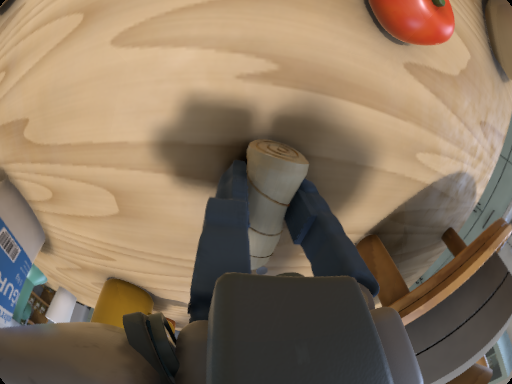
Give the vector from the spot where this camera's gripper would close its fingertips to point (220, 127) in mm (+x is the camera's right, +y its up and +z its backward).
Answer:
(-15, 36, 21)

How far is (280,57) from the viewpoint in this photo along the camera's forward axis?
0.10m

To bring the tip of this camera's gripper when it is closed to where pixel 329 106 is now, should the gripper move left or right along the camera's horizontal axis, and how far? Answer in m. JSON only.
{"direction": "right", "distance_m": 0.065}

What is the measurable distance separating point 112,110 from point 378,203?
10.62 inches

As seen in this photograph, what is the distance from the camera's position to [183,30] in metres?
0.09

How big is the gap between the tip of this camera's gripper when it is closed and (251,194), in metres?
0.03

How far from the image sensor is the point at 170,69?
10.1 cm

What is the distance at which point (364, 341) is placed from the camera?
0.074 ft

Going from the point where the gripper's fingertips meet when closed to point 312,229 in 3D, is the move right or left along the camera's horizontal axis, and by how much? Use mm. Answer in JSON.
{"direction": "right", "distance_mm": 46}

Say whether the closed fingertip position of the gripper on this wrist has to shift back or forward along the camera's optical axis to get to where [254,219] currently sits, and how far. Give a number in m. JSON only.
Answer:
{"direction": "back", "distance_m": 0.019}

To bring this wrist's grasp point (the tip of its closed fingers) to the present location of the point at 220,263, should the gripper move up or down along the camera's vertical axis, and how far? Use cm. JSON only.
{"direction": "down", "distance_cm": 3.4}

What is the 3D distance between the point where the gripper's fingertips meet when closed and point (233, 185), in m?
0.04

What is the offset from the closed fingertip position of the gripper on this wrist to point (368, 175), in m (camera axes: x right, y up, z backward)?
(0.118, 0.006, -0.010)

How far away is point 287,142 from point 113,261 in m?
0.28

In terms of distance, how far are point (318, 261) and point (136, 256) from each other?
0.22 m

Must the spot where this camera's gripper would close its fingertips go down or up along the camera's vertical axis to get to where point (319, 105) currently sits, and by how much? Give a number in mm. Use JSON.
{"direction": "up", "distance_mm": 53}

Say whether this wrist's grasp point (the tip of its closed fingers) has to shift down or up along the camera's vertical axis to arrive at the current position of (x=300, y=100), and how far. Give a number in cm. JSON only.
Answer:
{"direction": "up", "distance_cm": 5.5}

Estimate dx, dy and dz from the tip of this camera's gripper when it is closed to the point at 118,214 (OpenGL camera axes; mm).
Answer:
(-136, -34, -16)

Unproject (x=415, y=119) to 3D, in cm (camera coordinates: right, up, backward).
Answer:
(15.2, 6.9, -12.7)

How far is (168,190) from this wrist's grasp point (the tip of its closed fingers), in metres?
0.07
